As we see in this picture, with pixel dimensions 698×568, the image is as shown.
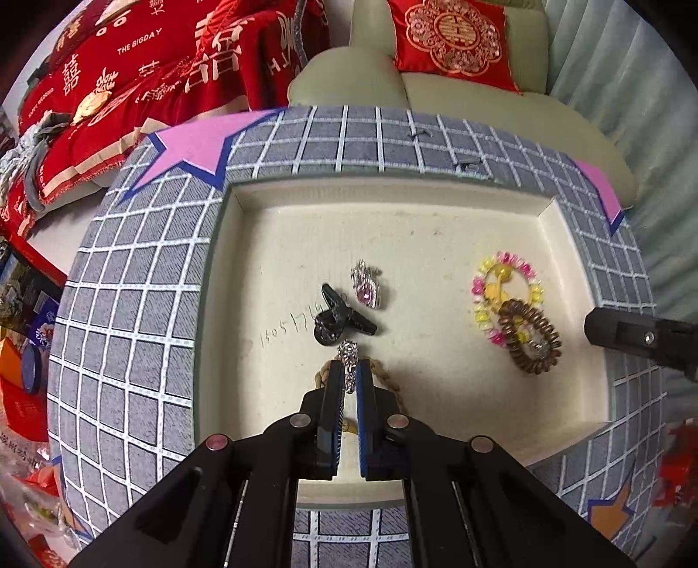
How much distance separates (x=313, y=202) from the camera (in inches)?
8.01

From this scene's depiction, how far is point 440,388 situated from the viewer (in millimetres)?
159

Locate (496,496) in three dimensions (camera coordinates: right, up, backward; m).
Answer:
(0.035, -0.048, -0.046)

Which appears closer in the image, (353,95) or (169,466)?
(169,466)

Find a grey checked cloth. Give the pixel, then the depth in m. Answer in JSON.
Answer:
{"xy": [131, 306], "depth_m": 0.173}

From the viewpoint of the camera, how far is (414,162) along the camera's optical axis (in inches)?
9.16

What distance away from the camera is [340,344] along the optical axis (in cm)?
16.3

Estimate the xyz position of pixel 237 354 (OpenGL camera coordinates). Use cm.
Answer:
(-7.4, -3.6, -16.2)

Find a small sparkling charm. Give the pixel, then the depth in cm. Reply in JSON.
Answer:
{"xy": [348, 350], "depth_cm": 15.9}

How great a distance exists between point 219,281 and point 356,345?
0.326 feet

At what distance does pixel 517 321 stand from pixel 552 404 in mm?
78

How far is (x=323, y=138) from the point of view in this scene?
0.244 meters

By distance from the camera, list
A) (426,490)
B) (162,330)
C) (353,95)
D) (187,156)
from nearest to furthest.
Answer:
(426,490), (162,330), (187,156), (353,95)

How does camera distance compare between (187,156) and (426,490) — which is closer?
(426,490)

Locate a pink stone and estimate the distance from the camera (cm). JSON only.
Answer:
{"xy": [369, 291], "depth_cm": 17.0}

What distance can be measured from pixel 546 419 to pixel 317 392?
0.179 m

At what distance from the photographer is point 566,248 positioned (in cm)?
18.4

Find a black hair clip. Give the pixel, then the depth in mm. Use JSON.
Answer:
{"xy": [340, 315], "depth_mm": 156}

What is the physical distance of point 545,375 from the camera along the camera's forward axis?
162 millimetres

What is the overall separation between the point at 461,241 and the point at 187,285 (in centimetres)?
21.9

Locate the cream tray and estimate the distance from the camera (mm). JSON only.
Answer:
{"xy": [436, 227], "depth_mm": 202}

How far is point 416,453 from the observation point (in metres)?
0.064

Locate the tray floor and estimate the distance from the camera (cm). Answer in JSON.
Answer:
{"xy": [288, 328], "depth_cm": 16.9}
